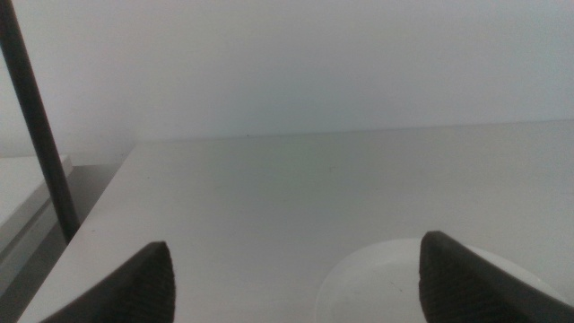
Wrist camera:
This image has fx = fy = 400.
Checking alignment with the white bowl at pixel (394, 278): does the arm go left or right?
right
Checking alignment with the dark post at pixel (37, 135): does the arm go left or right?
left
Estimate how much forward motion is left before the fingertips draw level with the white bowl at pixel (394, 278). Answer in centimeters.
18.4 centimetres
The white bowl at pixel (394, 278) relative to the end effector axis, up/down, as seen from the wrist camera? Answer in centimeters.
down: 15.0 centimetres
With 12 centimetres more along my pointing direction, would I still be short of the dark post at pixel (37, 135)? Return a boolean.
true
